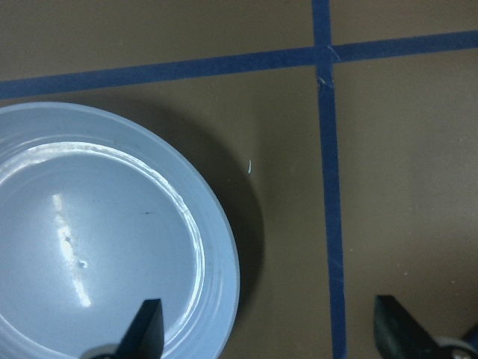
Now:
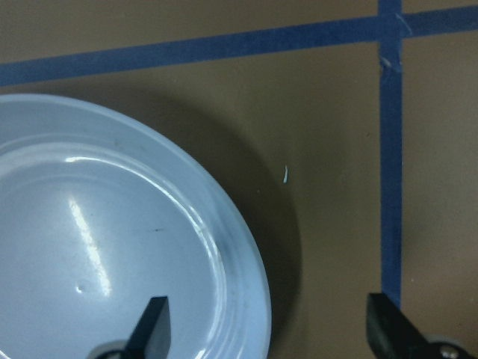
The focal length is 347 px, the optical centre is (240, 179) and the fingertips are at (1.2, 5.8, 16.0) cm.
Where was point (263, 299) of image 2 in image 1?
[234, 268]
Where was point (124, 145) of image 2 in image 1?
[122, 143]
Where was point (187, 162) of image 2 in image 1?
[174, 155]
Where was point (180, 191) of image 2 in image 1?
[167, 179]
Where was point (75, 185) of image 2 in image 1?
[79, 176]
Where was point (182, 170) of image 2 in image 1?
[169, 162]
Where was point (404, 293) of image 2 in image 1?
[346, 261]
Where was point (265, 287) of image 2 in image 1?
[236, 258]
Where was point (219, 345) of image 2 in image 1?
[199, 309]
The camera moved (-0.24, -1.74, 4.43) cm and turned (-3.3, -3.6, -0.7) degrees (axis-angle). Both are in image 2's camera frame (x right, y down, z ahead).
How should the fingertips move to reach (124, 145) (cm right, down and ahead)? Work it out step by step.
In image 1: (122, 143)
Lens distortion: small
Corrected for the turn = (122, 143) rotated by (3.3, 3.6, 0.7) degrees = (146, 122)
Parallax in y = 122 - 145 = -23 px
Pixels from centre = 122 - 179 = -57 px
Depth = (focal length * move down - pixels from centre * move ahead) / parallax = (347 * (-1.74) - (-57) * 4.43) / (-23) = (-603.78 - (-252.51)) / (-23) = -351.27 / (-23) = 15.3 cm
Right of the camera = (x - centre x) * depth / focal length = (124 - 240) * 15.3 / 347 = -5.1 cm
Down from the camera = (y - centre y) * depth / focal length = (145 - 179) * 15.3 / 347 = -1.5 cm
From the fingertips = (right, down, depth) - fingertips = (-5.1, -1.5, 15.3) - (1.2, 5.8, 16.0) = (-6.3, -7.3, -0.7) cm
Between the fingers? no
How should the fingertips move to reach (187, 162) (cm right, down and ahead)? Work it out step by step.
In image 1: (174, 155)
Lens distortion: small
Corrected for the turn = (174, 155) rotated by (3.3, 3.6, 0.7) degrees = (196, 134)
Parallax in y = 134 - 162 = -28 px
Pixels from centre = 134 - 179 = -45 px
Depth = (focal length * move down - pixels from centre * move ahead) / parallax = (347 * (-1.74) - (-45) * 4.43) / (-28) = (-603.78 - (-199.35)) / (-28) = -404.43 / (-28) = 14.4 cm
Right of the camera = (x - centre x) * depth / focal length = (187 - 240) * 14.4 / 347 = -2.2 cm
Down from the camera = (y - centre y) * depth / focal length = (162 - 179) * 14.4 / 347 = -0.7 cm
From the fingertips = (right, down, depth) - fingertips = (-2.2, -0.7, 14.4) - (1.2, 5.8, 16.0) = (-3.4, -6.5, -1.6) cm
Between the fingers? no
